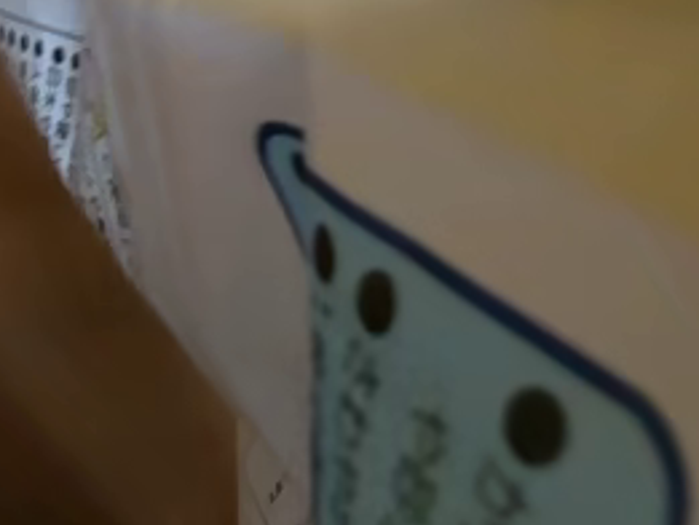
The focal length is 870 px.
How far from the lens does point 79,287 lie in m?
0.220

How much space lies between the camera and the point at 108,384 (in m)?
0.215

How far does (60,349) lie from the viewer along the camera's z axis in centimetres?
20.7

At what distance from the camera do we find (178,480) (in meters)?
0.221

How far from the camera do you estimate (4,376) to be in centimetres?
19.0
